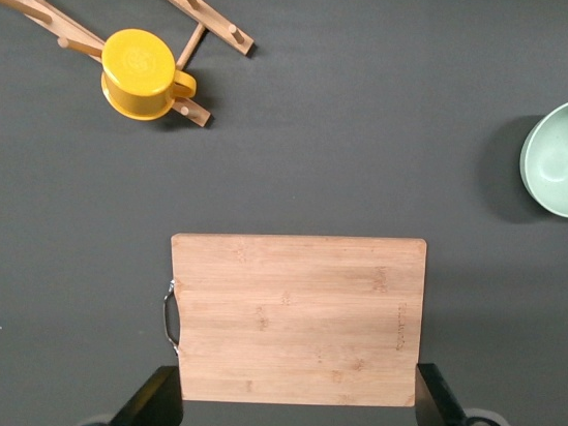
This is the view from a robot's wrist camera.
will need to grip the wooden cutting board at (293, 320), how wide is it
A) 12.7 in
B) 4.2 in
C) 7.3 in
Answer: A)
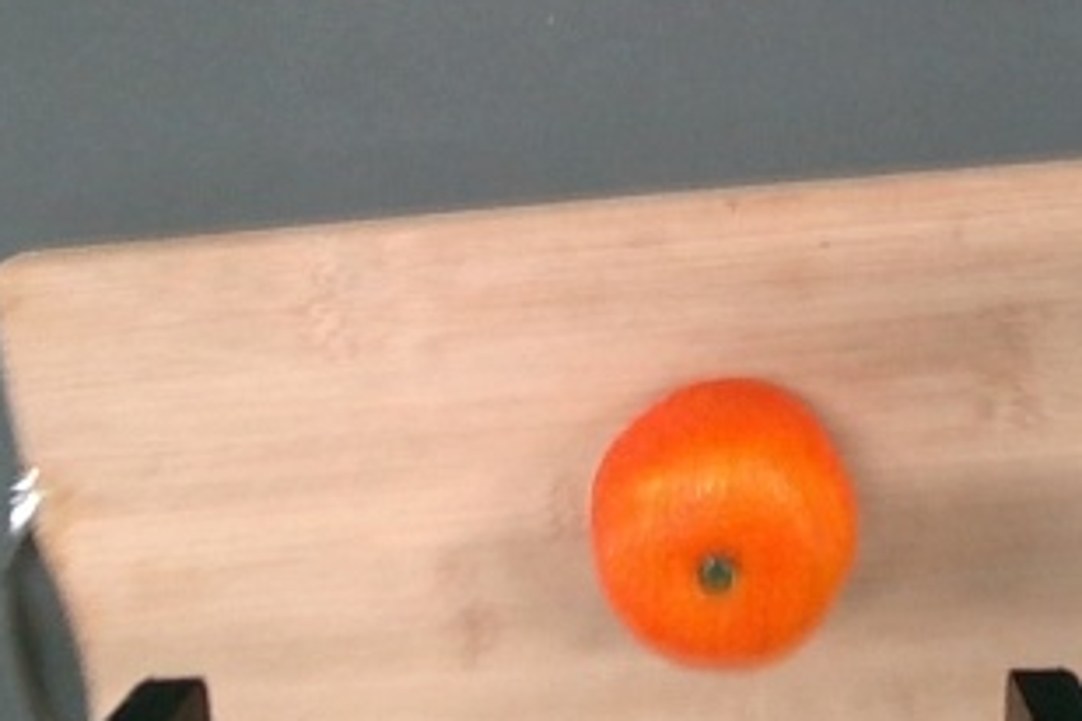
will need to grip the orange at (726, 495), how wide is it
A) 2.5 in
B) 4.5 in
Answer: A)
